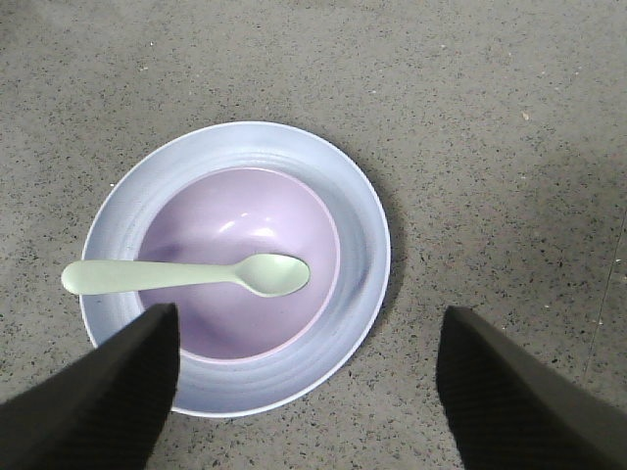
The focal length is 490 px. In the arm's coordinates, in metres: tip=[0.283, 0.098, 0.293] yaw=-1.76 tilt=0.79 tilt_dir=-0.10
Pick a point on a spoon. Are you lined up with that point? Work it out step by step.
Spoon: pixel (268, 274)
Spot straight below the gripper: (335, 399)
Gap right in the image ~ -0.045 m
Gap up in the image ~ 0.081 m
Image right, in the arm's axes = (cos(yaw), sin(yaw)) = (cos(-1.76), sin(-1.76)) = (-0.188, -0.982)
Image up, in the arm's axes = (-sin(yaw), cos(yaw)) = (0.982, -0.188)
Move = gap right * image right + gap up * image up = -0.045 * (-0.188, -0.982) + 0.081 * (0.982, -0.188) = (0.088, 0.029) m
Target = tip + move = (0.283, 0.098) + (0.088, 0.029) = (0.371, 0.127) m
Distance to move = sqrt(0.088**2 + 0.029**2) = 0.093 m
Lined up (within 0.02 m)? 0.093 >= 0.02, so no
